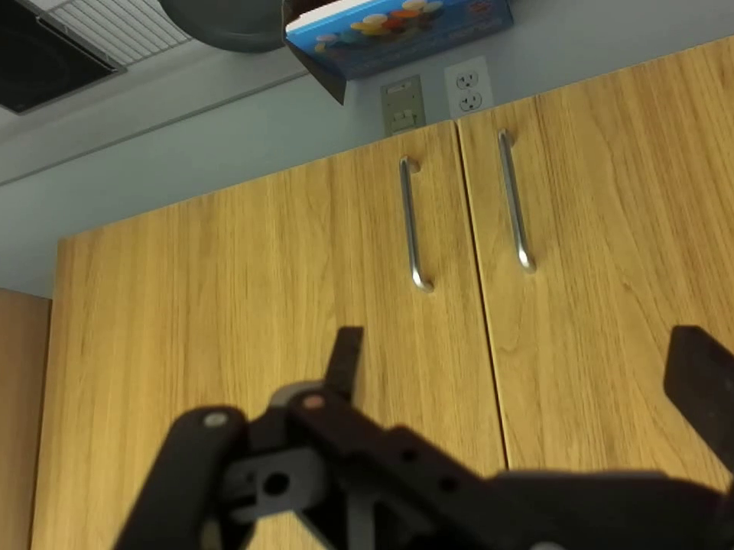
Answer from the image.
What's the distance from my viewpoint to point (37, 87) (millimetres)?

~1248 millimetres

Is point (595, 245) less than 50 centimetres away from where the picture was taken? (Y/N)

Y

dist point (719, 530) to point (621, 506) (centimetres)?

~1.7 centimetres

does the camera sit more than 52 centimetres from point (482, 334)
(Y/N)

N

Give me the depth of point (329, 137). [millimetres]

~988 millimetres

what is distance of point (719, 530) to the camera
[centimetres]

~7.1 centimetres

